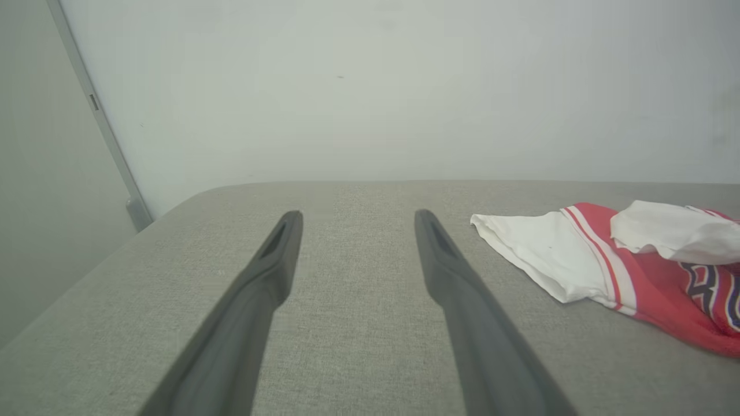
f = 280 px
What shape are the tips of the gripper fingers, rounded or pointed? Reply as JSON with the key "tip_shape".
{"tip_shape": "rounded"}
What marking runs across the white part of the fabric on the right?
A thin red stripe runs across the white part of the fabric.
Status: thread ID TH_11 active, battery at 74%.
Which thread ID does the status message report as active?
TH_11
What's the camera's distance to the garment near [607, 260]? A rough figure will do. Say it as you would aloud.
Twenty-six centimetres.
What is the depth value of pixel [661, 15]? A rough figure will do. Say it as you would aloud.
Forty-nine centimetres.
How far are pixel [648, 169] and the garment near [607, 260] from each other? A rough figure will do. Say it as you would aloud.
Fifty-eight centimetres.
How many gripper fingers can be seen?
Two fingers
